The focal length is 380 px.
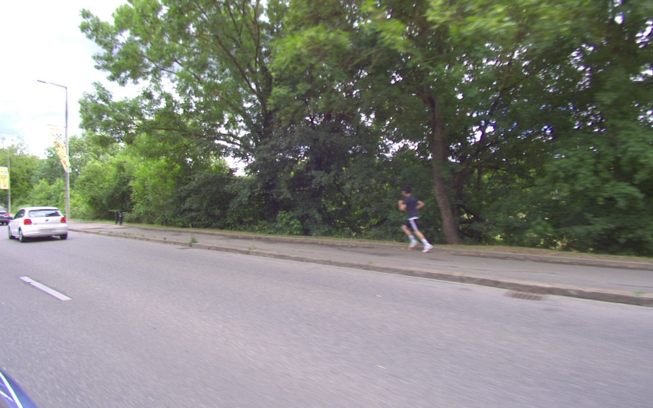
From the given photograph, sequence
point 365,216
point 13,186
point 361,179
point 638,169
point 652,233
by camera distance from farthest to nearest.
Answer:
point 13,186
point 365,216
point 361,179
point 638,169
point 652,233

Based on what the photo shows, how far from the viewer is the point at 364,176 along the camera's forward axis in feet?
44.7

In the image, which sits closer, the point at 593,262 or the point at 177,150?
the point at 593,262

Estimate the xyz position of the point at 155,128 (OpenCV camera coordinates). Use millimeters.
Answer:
(-7973, -3432, 17222)

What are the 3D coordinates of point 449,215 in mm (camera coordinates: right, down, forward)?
(3676, 327, 11524)

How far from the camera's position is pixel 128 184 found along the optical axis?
25.2 m

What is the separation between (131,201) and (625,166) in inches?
1029

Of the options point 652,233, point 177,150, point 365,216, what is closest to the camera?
point 652,233

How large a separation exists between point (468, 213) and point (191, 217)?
13.6 metres

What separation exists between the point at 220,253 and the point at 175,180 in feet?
35.5

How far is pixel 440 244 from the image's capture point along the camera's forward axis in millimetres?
11741

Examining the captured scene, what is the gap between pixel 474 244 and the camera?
10.0 m

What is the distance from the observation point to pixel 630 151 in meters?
8.06

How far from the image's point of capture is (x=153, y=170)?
69.5ft

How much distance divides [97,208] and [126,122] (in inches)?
595

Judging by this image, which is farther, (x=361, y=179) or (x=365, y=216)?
(x=365, y=216)

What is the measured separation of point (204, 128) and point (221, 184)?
3.28m

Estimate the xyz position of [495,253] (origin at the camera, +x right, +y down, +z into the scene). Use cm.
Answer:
(387, 109, 890)

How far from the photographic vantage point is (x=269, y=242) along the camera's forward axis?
12.6 metres

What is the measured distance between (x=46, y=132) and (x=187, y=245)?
26096 millimetres

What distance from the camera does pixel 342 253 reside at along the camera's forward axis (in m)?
9.52

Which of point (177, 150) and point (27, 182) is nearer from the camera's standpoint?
point (177, 150)

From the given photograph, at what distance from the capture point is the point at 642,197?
7.93 m
